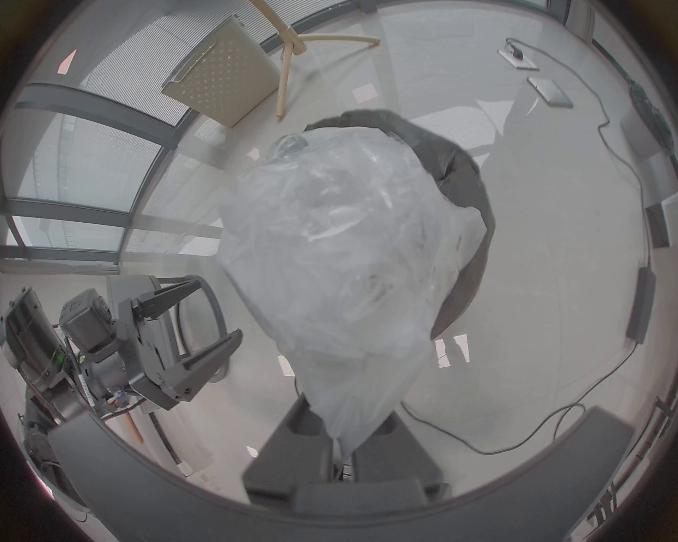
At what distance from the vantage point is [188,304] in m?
0.698

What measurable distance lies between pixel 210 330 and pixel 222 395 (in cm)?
31.3

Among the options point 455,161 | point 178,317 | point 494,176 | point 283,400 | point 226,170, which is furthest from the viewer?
point 178,317

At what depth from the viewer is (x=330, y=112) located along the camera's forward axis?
43.2cm

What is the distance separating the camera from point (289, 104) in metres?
0.491

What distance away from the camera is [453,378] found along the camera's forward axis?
0.316 metres

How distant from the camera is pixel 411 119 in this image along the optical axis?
35.0cm

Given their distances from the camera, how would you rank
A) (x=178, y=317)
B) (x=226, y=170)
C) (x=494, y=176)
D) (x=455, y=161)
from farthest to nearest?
(x=178, y=317), (x=226, y=170), (x=494, y=176), (x=455, y=161)

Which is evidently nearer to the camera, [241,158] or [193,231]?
[241,158]

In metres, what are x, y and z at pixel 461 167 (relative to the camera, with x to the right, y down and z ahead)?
(0.096, -0.081, 0.115)

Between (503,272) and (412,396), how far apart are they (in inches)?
12.97

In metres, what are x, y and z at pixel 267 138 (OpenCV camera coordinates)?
(-0.246, -0.452, 0.520)

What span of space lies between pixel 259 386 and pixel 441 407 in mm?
548

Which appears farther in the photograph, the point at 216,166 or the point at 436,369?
the point at 216,166

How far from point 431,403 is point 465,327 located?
7.61 inches

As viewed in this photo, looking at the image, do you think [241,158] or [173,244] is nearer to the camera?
[241,158]

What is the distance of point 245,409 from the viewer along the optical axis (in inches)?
22.24

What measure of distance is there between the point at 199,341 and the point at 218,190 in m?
0.661

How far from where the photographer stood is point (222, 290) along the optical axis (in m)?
0.588

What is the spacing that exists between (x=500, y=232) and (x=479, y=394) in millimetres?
349

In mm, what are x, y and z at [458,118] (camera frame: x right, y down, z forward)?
(284, -361, 307)

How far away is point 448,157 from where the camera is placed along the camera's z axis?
0.118 m

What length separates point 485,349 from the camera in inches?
11.58
